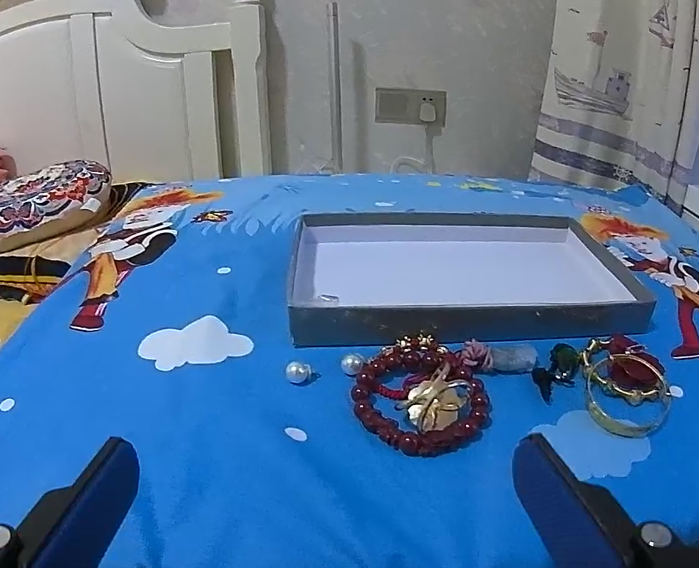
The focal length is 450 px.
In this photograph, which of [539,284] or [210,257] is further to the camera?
[210,257]

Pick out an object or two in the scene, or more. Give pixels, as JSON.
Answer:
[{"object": "red bead bracelet", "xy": [420, 397]}]

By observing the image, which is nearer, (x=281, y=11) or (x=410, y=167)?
(x=281, y=11)

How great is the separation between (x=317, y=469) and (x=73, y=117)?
120.1 cm

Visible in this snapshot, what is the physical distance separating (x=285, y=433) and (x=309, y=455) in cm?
2.1

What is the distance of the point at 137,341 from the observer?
0.312 m

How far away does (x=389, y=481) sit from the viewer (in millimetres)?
211

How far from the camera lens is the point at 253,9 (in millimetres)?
878

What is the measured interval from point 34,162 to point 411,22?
1098 mm

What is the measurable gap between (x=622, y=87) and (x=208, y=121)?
930 millimetres

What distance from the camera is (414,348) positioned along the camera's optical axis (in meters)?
0.302

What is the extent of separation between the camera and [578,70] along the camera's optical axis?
73.5cm

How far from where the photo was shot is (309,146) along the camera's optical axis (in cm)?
110.5

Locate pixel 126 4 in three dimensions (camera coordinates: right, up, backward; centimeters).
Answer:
(-53.3, 70.5, -86.5)

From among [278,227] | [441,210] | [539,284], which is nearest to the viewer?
[539,284]

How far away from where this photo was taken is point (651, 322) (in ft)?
1.095

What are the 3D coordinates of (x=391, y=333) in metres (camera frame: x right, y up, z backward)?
(0.028, -0.033, -0.305)

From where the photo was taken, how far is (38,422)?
0.757 ft
